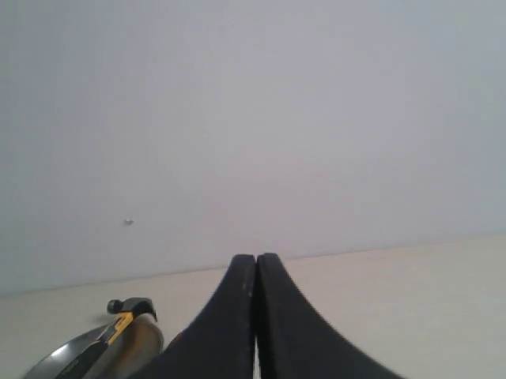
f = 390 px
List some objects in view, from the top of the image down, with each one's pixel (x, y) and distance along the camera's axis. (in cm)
1. black and orange tool: [128, 310]; 62.0 cm
2. silver metal bowl: [142, 340]; 57.4 cm

